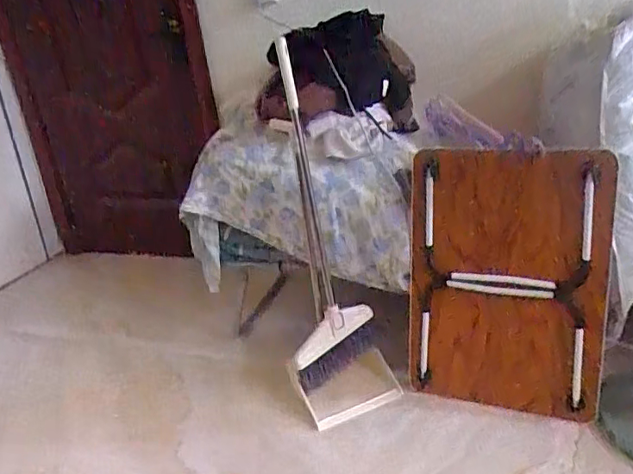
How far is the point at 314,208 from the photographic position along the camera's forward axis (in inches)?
58.13

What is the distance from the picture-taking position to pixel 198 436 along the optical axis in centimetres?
145.8

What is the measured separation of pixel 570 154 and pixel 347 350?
0.758 m

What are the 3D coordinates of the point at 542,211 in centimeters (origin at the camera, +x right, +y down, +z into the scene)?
(57.4, -6.5, 143.4)

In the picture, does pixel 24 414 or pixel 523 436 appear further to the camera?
pixel 24 414

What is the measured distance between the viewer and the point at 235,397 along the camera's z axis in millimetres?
1515

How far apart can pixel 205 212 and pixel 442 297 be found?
67.8 cm

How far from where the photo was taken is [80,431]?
5.149ft

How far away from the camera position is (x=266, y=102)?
127.9 centimetres

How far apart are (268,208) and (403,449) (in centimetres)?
68.6

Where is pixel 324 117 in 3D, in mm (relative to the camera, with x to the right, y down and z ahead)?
(21, -310, 1461)

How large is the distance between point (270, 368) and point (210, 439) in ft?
0.786

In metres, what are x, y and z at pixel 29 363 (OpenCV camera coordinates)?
(-0.918, 0.404, 1.803)

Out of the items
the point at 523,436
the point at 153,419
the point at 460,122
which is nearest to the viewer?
the point at 523,436

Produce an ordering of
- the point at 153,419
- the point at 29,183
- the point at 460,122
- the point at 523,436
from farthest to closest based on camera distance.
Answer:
the point at 29,183
the point at 460,122
the point at 153,419
the point at 523,436

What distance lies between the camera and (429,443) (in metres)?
1.380

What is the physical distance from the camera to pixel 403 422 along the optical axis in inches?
56.78

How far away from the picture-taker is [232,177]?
1449mm

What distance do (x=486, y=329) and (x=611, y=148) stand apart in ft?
1.808

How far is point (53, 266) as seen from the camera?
2.046 meters

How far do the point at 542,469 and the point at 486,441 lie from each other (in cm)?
13.6

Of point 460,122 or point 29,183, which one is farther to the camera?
point 29,183

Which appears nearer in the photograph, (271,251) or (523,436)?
(523,436)
